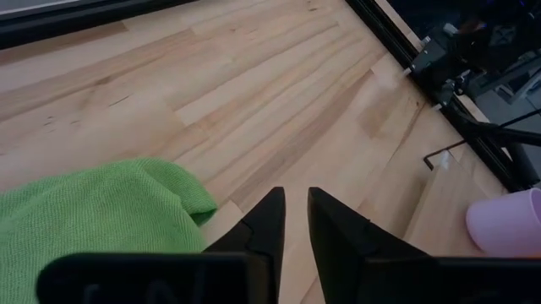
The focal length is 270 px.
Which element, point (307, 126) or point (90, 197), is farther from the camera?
point (307, 126)

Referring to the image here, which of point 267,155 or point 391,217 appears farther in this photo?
point 391,217

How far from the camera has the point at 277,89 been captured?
1.359 ft

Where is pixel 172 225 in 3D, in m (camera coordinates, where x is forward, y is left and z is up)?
(0.227, 0.082, -0.058)

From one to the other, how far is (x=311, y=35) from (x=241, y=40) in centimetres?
16.1

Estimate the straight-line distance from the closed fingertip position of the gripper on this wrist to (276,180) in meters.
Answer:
0.242

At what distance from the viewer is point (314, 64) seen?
1.580 ft

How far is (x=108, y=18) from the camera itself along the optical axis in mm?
318

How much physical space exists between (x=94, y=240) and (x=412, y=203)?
0.454 metres

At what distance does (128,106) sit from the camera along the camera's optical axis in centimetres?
29.6

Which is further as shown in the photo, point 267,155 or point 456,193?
point 456,193

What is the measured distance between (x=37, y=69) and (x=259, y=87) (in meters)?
0.249

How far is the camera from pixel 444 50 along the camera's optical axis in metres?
0.650

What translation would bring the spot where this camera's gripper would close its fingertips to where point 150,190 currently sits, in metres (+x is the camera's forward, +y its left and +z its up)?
(0.114, 0.109, -0.010)

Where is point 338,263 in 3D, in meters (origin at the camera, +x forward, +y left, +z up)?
(0.071, -0.017, -0.028)

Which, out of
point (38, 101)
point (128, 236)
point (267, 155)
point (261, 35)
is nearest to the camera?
point (128, 236)

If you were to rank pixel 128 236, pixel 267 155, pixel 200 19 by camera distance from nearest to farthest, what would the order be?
1. pixel 128 236
2. pixel 267 155
3. pixel 200 19

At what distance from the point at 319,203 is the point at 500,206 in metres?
0.437

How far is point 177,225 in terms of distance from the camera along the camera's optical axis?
0.229 meters

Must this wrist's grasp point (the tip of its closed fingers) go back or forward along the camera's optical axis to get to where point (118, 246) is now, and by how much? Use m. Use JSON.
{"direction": "forward", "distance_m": 0.098}

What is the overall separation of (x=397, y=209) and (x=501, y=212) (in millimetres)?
134

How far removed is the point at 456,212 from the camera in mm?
428

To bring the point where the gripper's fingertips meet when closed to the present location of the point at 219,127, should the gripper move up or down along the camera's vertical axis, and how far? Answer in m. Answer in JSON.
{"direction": "up", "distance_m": 0.054}

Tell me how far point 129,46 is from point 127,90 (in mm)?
63

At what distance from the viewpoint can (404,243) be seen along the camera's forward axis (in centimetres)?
6.2

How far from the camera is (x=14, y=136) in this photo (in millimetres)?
237

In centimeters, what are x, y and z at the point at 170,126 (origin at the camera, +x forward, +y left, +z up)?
(31.0, 11.6, 3.2)
